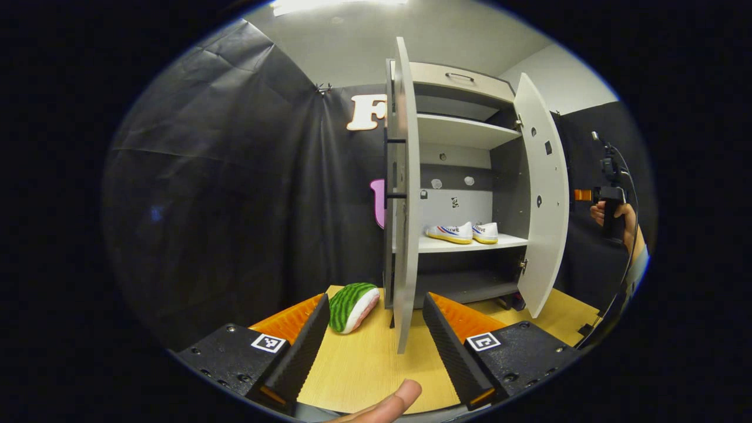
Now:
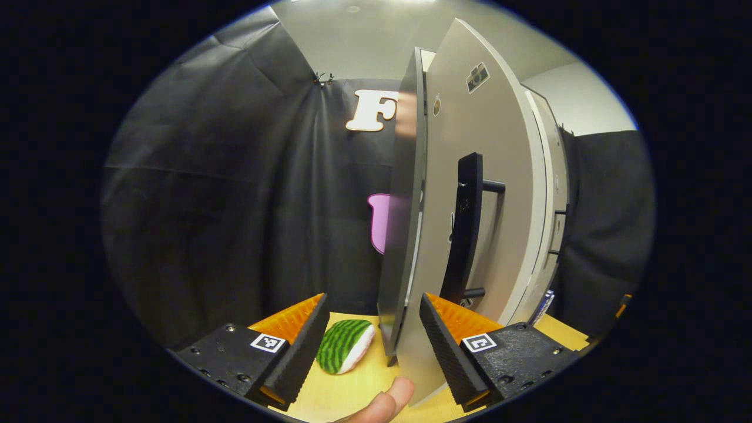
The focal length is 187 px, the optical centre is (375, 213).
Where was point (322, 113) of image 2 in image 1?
[326, 117]
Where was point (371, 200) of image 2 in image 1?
[373, 184]
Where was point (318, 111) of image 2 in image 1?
[323, 117]
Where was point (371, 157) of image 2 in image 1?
[370, 151]
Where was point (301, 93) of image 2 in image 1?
[306, 102]
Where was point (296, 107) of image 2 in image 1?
[304, 115]
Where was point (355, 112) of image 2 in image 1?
[353, 115]
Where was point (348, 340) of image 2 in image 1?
[353, 295]
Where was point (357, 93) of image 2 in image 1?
[353, 98]
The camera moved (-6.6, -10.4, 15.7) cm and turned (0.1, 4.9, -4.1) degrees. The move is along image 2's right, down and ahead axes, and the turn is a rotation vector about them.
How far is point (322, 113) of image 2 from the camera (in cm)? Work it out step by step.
Same point in image 1: (326, 117)
Lens distortion: too large to triangulate
Depth ≈ 88.6 cm
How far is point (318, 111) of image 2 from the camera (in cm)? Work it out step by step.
Same point in image 1: (323, 117)
Lens distortion: too large to triangulate
Depth ≈ 86.6 cm
